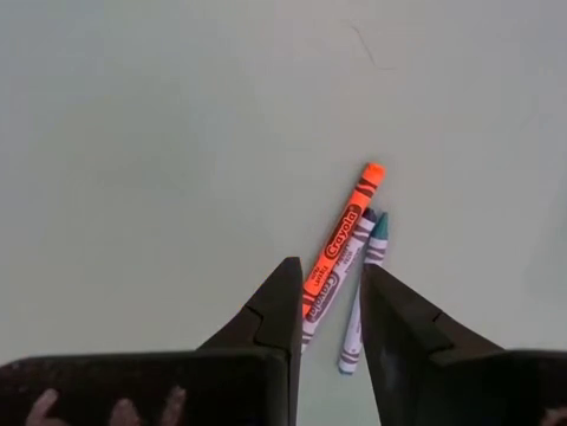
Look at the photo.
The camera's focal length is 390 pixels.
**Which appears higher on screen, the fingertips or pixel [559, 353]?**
In the picture, the fingertips appear higher than pixel [559, 353].

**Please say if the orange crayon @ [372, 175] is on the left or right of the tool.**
Going by the photo, right.

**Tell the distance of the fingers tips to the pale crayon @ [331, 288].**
My estimate: 89 millimeters.

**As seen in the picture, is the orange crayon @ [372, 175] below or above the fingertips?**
The orange crayon @ [372, 175] appears above the fingertips in the picture.

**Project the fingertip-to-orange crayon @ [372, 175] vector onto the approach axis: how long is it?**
Around 81 millimeters to go.

